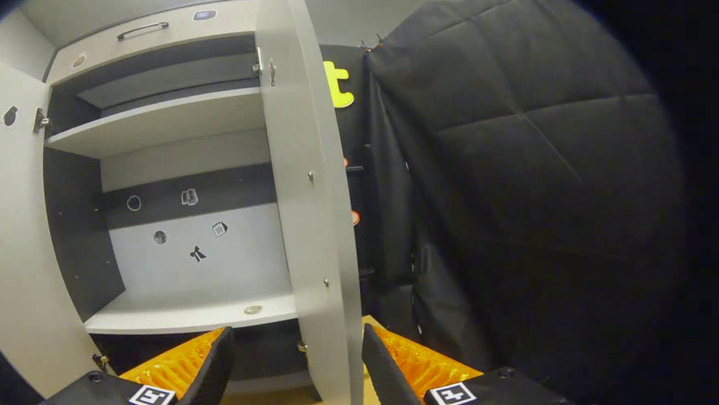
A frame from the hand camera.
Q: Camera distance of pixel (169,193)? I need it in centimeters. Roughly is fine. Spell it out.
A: fifty-one centimetres
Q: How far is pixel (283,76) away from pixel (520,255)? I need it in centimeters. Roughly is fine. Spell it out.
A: seventy-four centimetres
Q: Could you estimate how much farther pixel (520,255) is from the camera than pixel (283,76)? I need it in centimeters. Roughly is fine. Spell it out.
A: forty-two centimetres
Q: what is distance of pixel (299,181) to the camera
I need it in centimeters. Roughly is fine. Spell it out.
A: twenty-four centimetres
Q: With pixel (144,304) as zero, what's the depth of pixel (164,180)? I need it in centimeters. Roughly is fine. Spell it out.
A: ten centimetres
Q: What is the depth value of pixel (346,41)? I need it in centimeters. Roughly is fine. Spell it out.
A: one hundred two centimetres
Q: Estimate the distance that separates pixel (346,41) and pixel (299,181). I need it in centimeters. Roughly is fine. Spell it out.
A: one hundred fourteen centimetres
